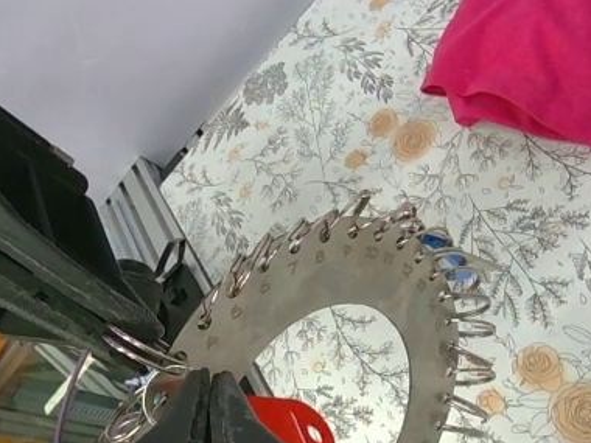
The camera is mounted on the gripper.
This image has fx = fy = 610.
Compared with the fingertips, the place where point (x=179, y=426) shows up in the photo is lower.
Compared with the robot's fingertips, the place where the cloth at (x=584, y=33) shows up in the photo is higher.
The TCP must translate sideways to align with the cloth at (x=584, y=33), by 25.1 centimeters right.
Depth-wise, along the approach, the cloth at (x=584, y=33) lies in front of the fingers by 32.6 centimeters.
